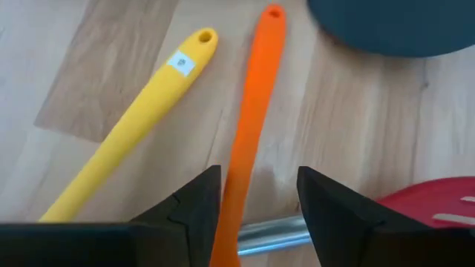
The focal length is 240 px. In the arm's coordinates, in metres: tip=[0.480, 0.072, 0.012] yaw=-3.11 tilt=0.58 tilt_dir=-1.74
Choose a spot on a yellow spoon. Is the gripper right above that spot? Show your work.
Yellow spoon: pixel (141, 115)
Where the gripper would land: (255, 176)
Error right in the image ≈ -0.055 m
Error up in the image ≈ 0.027 m
Image right, in the arm's axes = (cos(yaw), sin(yaw)) = (cos(-3.11), sin(-3.11)) = (-1.000, -0.032)
Image up, in the arm's axes = (-sin(yaw), cos(yaw)) = (0.032, -1.000)
Move = error right · image right + error up · image up = -0.055 · (-1.000, -0.032) + 0.027 · (0.032, -1.000) = (0.056, -0.025) m
Goal = tip + move = (0.480, 0.072) + (0.056, -0.025) = (0.536, 0.047) m
Distance to move = √(0.056² + (-0.025)²) = 0.061 m
Lined up (within 0.02 m)? 0.061 ≥ 0.02, so no
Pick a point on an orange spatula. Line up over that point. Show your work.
Orange spatula: pixel (249, 126)
Where the gripper would land: (255, 176)
Error right in the image ≈ -0.003 m
Error up in the image ≈ 0.025 m
Image right, in the arm's axes = (cos(yaw), sin(yaw)) = (cos(-3.11), sin(-3.11)) = (-1.000, -0.032)
Image up, in the arm's axes = (-sin(yaw), cos(yaw)) = (0.032, -1.000)
Move = error right · image right + error up · image up = -0.003 · (-1.000, -0.032) + 0.025 · (0.032, -1.000) = (0.004, -0.025) m
Goal = tip + move = (0.480, 0.072) + (0.004, -0.025) = (0.484, 0.047) m
Distance to move = √(0.004² + (-0.025)²) = 0.025 m
Lined up to begin with (within 0.02 m)? 0.025 ≥ 0.02, so no
